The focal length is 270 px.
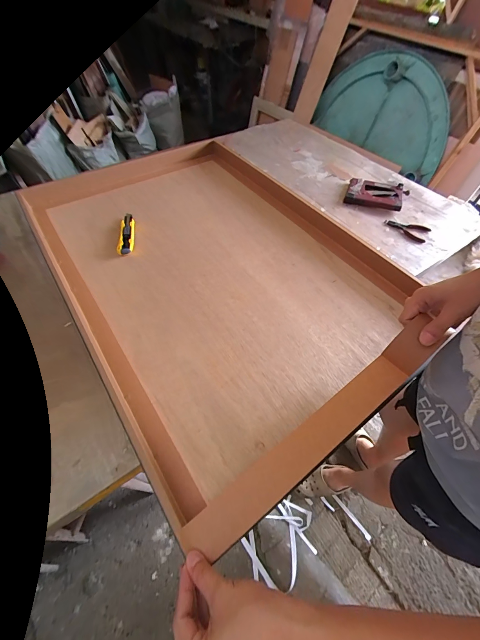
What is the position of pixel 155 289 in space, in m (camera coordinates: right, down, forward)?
(-0.188, -0.068, 0.599)

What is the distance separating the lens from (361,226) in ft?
2.522

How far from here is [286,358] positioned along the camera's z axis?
0.509 meters

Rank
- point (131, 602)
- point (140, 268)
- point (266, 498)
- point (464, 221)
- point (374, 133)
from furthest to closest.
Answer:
point (374, 133)
point (131, 602)
point (464, 221)
point (140, 268)
point (266, 498)

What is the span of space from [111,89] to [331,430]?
2.249 metres

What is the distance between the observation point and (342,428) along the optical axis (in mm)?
370

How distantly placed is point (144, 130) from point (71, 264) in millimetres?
1320

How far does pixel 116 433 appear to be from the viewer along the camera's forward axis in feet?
1.457

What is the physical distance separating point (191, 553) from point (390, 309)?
1.796 feet

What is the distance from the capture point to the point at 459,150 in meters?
1.350

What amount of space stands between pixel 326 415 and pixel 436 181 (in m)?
1.616

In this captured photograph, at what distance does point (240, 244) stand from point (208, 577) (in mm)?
628

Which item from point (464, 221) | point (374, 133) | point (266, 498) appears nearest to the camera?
point (266, 498)

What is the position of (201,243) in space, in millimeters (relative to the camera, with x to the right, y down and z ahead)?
(-99, -196, 695)

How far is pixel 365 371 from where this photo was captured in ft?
1.342

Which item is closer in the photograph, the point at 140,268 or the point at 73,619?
the point at 140,268

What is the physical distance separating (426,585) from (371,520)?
0.223m

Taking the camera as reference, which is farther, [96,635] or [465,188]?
[465,188]

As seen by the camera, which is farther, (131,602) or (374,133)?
(374,133)

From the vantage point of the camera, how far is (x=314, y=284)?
2.026 ft

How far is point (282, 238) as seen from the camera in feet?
2.324

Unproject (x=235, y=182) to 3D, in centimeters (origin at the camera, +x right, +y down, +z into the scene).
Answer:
(-1.5, -43.6, 85.5)

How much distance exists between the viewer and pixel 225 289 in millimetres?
601
